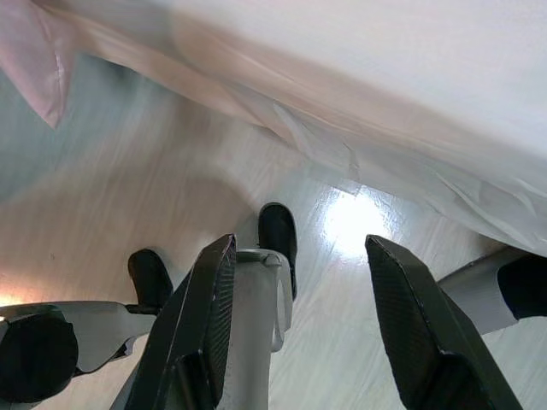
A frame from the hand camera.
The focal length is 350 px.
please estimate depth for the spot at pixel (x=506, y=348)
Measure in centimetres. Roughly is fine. 69 cm
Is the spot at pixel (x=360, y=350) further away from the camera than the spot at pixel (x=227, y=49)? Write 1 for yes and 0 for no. 1
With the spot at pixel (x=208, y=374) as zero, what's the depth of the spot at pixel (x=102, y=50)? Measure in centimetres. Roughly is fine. 26 cm
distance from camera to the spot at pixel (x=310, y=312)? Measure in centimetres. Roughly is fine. 70 cm
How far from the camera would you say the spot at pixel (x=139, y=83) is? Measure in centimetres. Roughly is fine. 65 cm
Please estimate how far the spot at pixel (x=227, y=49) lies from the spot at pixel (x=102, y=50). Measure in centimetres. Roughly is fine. 16 cm
